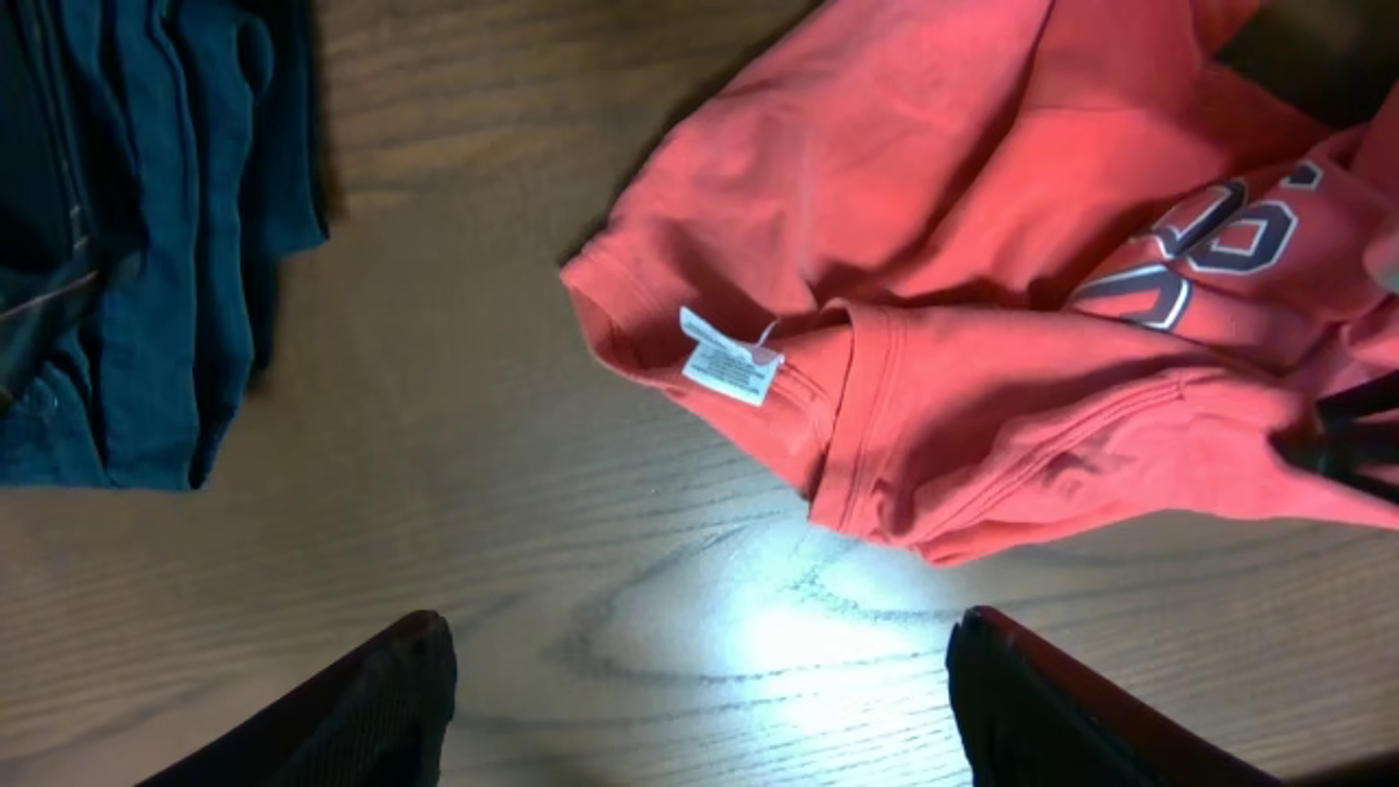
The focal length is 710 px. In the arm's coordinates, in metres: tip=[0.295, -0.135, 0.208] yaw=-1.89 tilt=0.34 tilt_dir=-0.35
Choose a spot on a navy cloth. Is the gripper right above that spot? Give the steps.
Navy cloth: pixel (191, 75)
Going straight down, the gripper lands at: (697, 419)
Offset right in the image ≈ -0.173 m
Offset up in the image ≈ 0.123 m
Image right, in the arm's axes = (cos(yaw), sin(yaw)) = (cos(-1.89), sin(-1.89)) = (-0.314, -0.949)
Image up, in the arm's axes = (-sin(yaw), cos(yaw)) = (0.949, -0.314)
Move = offset right × image right + offset up × image up = -0.173 × (-0.314, -0.949) + 0.123 × (0.949, -0.314) = (0.171, 0.126) m
Goal = tip + move = (0.295, -0.135) + (0.171, 0.126) = (0.466, -0.009) m
Distance to move = √(0.171² + 0.126²) = 0.212 m
Lined up (within 0.02 m)? 0.212 ≥ 0.02, so no
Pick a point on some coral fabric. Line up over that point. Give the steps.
Coral fabric: pixel (1056, 241)
Going straight down, the gripper lands at: (697, 419)
Offset right in the image ≈ 0.146 m
Offset up in the image ≈ 0.075 m
Image right, in the arm's axes = (cos(yaw), sin(yaw)) = (cos(-1.89), sin(-1.89)) = (-0.314, -0.949)
Image up, in the arm's axes = (-sin(yaw), cos(yaw)) = (0.949, -0.314)
Move = offset right × image right + offset up × image up = 0.146 × (-0.314, -0.949) + 0.075 × (0.949, -0.314) = (0.025, -0.162) m
Goal = tip + move = (0.295, -0.135) + (0.025, -0.162) = (0.320, -0.297) m
Distance to move = √(0.025² + (-0.162)²) = 0.164 m
Lined up before the move (within 0.02 m)? 0.164 ≥ 0.02, so no
